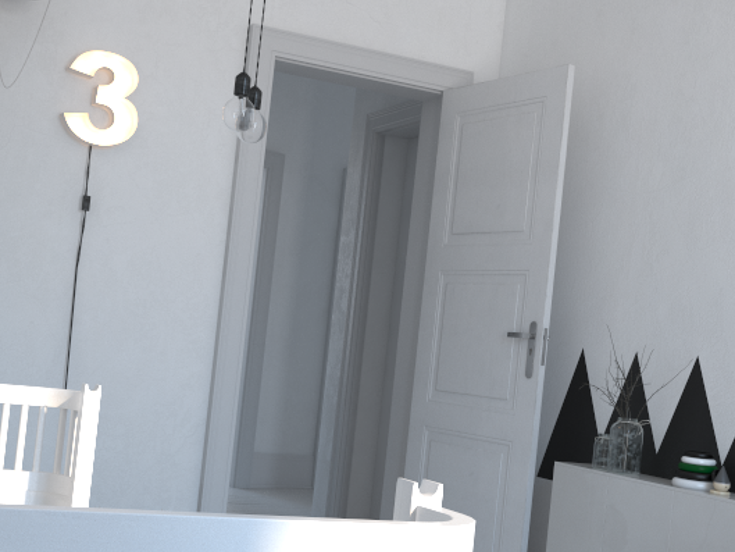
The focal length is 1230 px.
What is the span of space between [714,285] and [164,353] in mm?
2052

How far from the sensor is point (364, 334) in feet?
20.6

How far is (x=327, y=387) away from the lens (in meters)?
6.61

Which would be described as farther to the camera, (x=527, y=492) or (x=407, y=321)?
(x=407, y=321)

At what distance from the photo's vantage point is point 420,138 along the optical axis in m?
5.39

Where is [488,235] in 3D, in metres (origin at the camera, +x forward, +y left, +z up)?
(4.82, -0.47, 0.16)

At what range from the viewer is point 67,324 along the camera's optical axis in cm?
456

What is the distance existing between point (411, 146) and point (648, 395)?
2487mm

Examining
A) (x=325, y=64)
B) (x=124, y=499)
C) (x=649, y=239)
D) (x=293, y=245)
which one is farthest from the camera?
(x=293, y=245)

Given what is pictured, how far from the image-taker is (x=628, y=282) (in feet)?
14.3

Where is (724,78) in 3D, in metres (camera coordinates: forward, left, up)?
(4.05, -1.16, 0.64)

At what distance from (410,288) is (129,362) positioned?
1293 millimetres

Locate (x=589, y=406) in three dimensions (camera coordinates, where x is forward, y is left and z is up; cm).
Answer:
(448, -81, -48)

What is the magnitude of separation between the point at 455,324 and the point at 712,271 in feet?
4.01

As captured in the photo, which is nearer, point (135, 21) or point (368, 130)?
point (135, 21)

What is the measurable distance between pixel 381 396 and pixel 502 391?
1.73 m

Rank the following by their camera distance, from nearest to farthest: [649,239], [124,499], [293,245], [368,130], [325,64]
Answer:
1. [649,239]
2. [124,499]
3. [325,64]
4. [368,130]
5. [293,245]

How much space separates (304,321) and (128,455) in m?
3.62

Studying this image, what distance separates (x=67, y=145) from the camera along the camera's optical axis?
15.0ft

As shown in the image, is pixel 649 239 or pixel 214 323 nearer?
pixel 649 239

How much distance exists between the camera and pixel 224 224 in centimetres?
483

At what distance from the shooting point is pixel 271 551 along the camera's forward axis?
2.61ft

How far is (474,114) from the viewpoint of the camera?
16.4 feet
